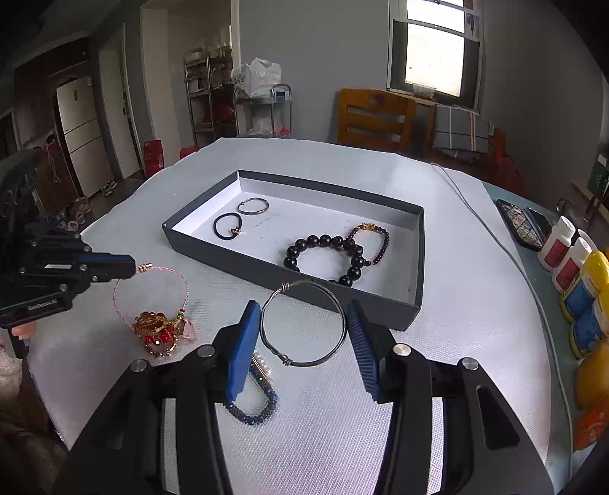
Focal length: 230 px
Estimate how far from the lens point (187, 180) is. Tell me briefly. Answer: 17.5 in or so.
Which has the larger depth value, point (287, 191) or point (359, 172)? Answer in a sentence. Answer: Point (359, 172) is the more distant one.
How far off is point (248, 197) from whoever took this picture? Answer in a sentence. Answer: It's roughly 14.6 in from the lens.
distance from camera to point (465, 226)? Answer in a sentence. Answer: Its depth is about 12.5 in.
